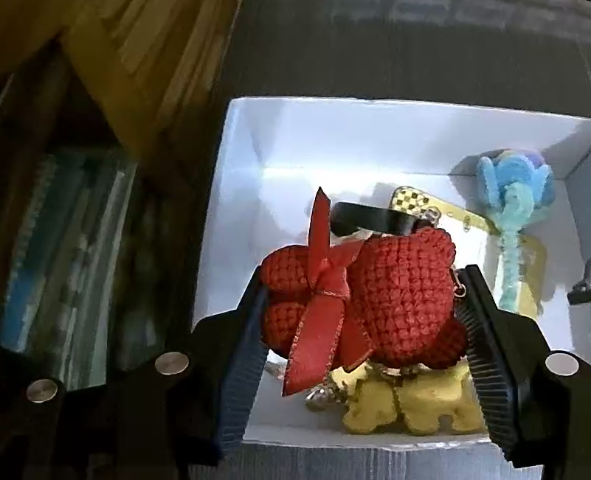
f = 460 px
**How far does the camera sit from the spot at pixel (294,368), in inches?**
about 3.9 inches

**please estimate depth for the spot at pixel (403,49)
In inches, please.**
about 12.3 inches

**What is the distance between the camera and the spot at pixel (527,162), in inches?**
about 8.5 inches

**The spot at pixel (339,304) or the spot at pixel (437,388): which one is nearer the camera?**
the spot at pixel (339,304)

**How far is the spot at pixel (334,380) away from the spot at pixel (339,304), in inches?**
about 4.7 inches

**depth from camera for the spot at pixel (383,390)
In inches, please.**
about 8.2 inches

